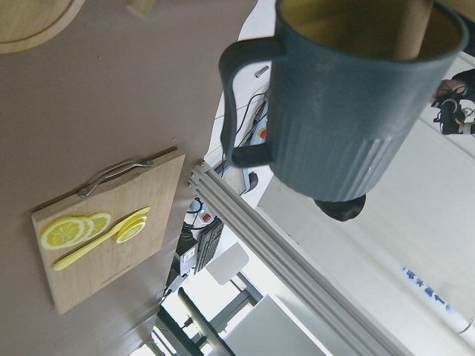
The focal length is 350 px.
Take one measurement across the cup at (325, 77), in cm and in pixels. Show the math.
Real size ≈ 8.2 cm
Endpoints: (264, 37), (408, 130)
Size in the image = sqrt((408 - 264)^2 + (130 - 37)^2) = 171 px
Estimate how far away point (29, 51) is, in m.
0.28
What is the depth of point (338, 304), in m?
0.55
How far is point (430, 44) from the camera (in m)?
0.16
